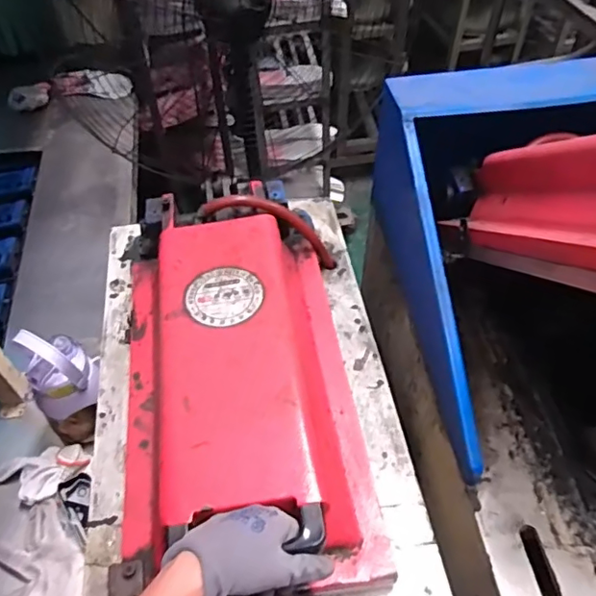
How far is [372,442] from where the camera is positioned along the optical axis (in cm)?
70.4

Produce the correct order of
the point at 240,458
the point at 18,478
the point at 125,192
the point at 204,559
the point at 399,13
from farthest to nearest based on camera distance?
1. the point at 399,13
2. the point at 125,192
3. the point at 18,478
4. the point at 240,458
5. the point at 204,559

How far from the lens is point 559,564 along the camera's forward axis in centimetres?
61.2

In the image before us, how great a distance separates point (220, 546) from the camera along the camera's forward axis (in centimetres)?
45.4

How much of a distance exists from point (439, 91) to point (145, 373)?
1.868 feet

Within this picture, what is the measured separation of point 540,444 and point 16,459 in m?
0.75

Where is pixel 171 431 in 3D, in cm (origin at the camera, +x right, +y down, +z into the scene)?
(-13.1, 13.8, 56.7)

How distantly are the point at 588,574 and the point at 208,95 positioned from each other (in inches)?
57.09

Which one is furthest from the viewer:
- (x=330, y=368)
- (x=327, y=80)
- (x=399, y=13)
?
(x=399, y=13)

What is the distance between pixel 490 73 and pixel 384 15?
3.911ft

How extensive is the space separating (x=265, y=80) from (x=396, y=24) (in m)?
0.46

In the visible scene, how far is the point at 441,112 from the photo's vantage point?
31.27 inches

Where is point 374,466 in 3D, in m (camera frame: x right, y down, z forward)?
(0.092, 0.208, 0.685)

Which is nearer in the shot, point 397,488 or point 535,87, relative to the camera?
point 397,488

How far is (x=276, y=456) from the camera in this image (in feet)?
1.86

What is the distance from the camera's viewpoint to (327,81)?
1.67 meters

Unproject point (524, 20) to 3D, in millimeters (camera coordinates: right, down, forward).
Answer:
(757, -930, 1974)

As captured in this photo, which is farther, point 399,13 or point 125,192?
point 399,13

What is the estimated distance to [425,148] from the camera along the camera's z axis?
855 millimetres

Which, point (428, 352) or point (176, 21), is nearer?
point (428, 352)

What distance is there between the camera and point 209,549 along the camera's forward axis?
0.45 metres

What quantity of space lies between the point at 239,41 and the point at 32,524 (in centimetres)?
93.5

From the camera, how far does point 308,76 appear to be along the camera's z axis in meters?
1.94
